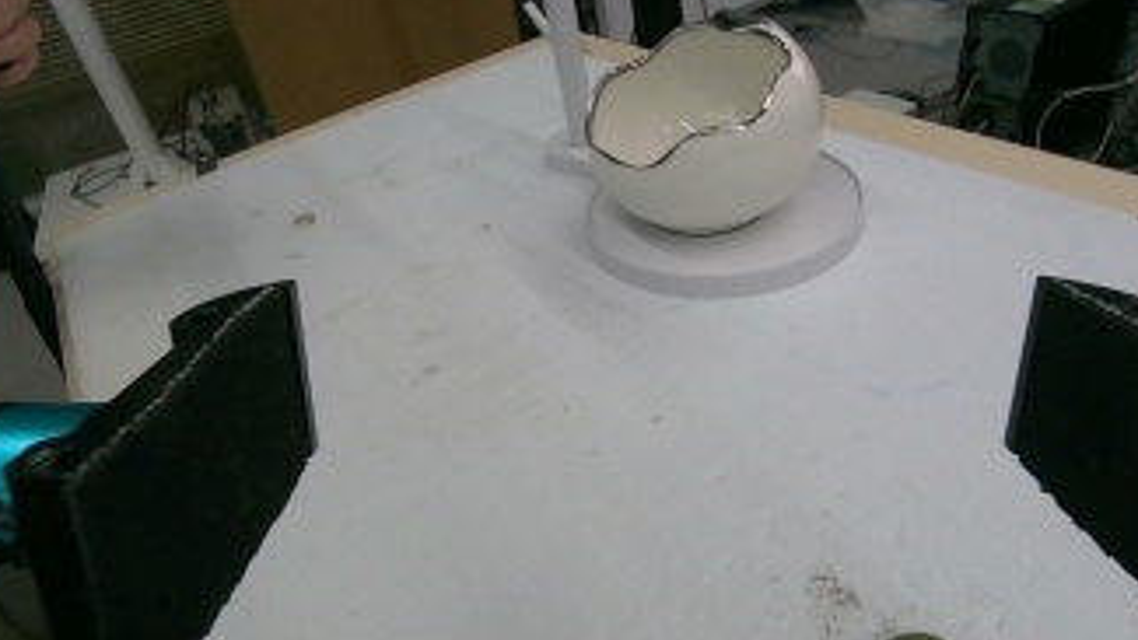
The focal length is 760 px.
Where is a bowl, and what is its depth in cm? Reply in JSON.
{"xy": [688, 92], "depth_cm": 46.9}
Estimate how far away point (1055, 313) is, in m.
0.081
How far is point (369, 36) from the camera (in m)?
1.981
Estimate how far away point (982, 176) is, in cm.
45.9
